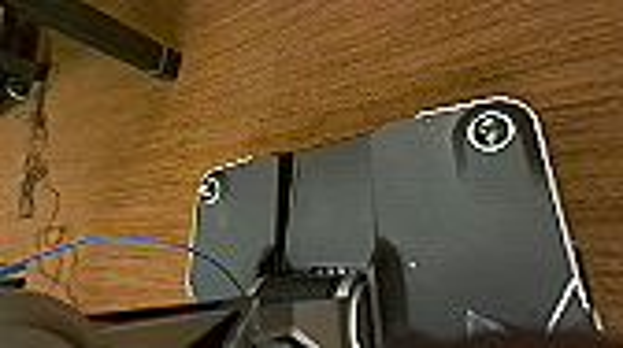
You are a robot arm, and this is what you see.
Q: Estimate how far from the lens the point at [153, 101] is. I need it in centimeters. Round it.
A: ~110 cm
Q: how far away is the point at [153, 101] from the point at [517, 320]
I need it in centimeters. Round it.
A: ~112 cm
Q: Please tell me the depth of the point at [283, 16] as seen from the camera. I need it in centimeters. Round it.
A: ~92 cm
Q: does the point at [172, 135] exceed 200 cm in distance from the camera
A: No
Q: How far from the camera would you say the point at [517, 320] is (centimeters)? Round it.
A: ~39 cm
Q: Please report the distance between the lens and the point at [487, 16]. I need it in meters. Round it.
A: ~0.67 m
